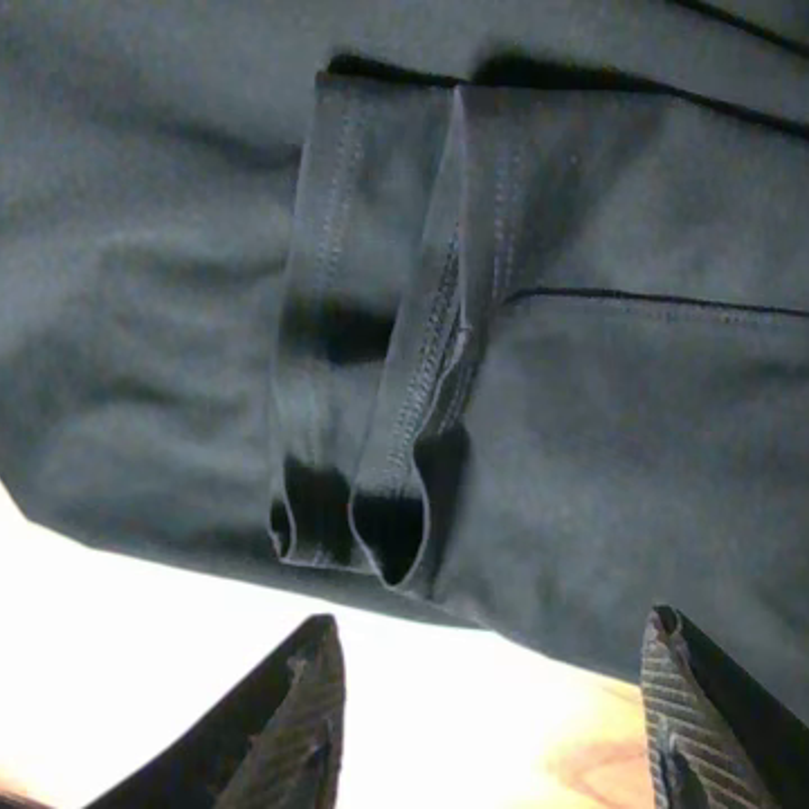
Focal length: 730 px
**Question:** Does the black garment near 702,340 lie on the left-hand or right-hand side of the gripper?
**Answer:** right

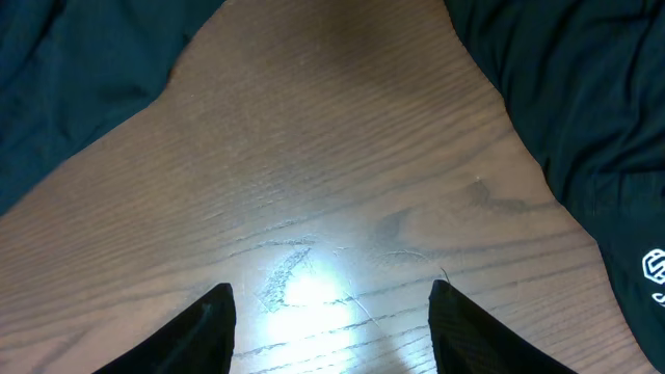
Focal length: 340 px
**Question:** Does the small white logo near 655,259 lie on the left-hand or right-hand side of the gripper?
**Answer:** right

